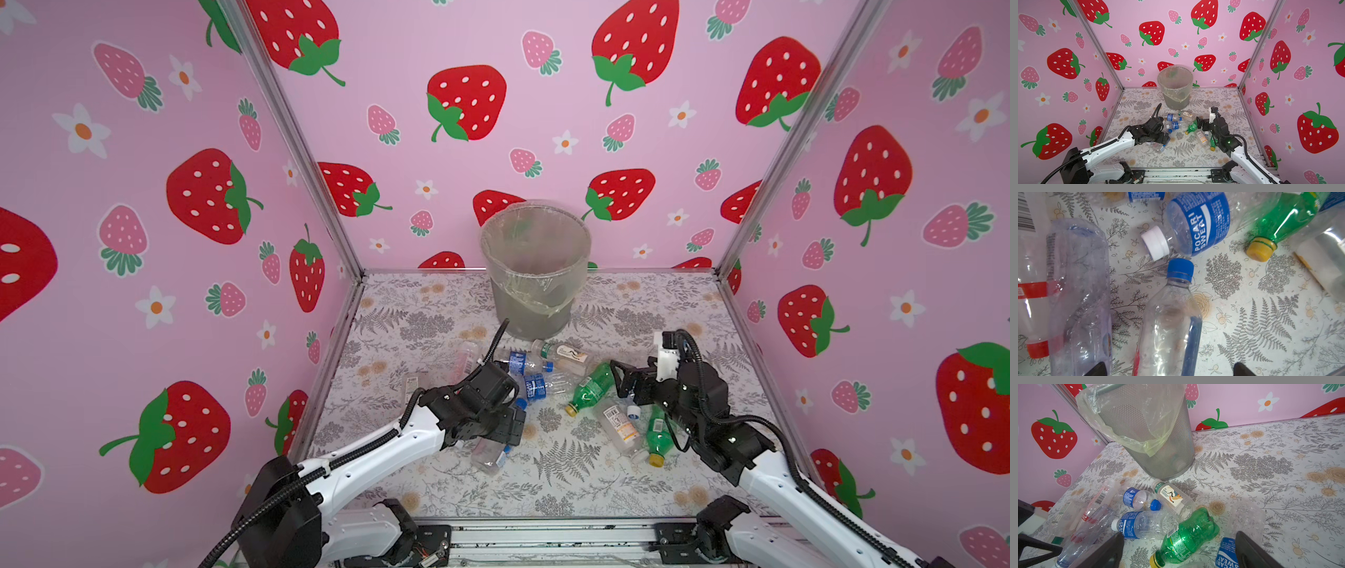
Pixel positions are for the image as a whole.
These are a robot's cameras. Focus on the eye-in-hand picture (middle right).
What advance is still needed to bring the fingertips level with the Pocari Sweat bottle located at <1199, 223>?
~7.9 centimeters
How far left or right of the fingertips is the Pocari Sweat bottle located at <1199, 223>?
2.9 centimeters to the right
